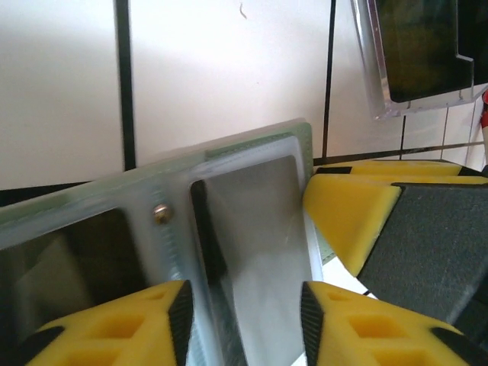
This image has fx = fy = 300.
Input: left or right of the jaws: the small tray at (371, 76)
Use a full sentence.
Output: The lateral correction needed for the small tray at (371, 76) is to the right.
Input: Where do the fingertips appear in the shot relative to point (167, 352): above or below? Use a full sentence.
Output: In the shot, the fingertips are above point (167, 352).
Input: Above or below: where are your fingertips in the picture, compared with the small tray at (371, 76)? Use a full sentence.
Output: The fingertips appear below the small tray at (371, 76) in the picture.
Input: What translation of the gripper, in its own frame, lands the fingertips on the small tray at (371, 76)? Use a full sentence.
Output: The hand-frame displacement from the fingertips to the small tray at (371, 76) is 0.072 m right, 0.052 m up and 0.113 m forward.
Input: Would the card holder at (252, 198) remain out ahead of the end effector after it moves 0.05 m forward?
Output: no
